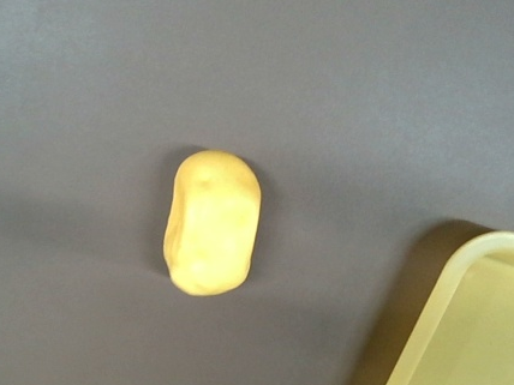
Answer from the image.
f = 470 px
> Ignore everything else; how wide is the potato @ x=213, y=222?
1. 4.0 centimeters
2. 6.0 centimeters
2
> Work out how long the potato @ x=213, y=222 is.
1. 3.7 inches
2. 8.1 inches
1
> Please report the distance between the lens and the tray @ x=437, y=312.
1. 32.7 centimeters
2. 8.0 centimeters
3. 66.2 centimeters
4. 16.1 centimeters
1
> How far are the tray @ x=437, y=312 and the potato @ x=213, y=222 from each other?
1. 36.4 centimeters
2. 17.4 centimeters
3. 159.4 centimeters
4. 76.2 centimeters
2
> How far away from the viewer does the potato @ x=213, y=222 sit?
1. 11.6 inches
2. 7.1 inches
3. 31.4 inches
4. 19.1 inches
1
